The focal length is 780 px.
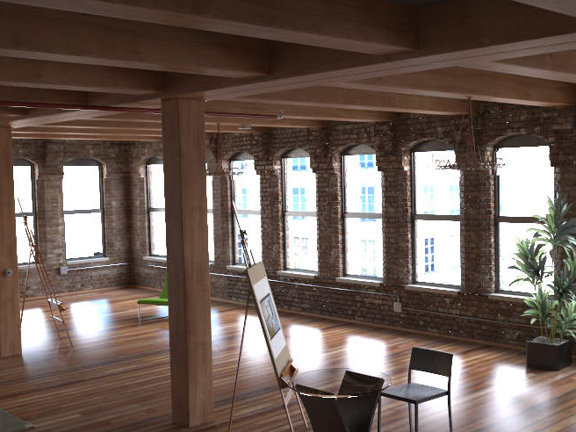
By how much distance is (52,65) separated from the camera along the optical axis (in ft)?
21.1

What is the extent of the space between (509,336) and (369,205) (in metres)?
3.19

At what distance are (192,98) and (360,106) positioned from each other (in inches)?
91.5

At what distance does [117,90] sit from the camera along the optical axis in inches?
271

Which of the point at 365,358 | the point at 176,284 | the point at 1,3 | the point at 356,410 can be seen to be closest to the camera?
the point at 1,3

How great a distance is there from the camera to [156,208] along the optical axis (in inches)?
664

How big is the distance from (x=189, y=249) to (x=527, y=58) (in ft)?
11.4

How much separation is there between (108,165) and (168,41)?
1196 cm

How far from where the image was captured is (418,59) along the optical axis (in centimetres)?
502

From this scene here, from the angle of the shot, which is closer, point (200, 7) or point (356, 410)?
point (200, 7)

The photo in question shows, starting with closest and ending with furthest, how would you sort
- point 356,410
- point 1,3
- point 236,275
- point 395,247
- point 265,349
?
1. point 1,3
2. point 356,410
3. point 265,349
4. point 395,247
5. point 236,275

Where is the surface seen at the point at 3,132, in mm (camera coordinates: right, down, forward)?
(-3767, -1114, 10642)

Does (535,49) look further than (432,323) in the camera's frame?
No

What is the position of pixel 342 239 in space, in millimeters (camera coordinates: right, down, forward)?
(885, 380, 12674)

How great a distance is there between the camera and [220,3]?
390 centimetres

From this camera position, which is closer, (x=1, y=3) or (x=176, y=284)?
(x=1, y=3)

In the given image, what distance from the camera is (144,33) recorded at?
5298 mm

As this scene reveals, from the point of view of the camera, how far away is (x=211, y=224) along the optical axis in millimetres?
15395

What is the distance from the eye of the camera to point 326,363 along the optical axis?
9.67m

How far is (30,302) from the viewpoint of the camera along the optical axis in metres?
15.6

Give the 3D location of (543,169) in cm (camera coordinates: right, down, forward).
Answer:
(331, -61, 991)

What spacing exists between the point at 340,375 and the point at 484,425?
228cm

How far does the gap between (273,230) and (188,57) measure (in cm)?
835
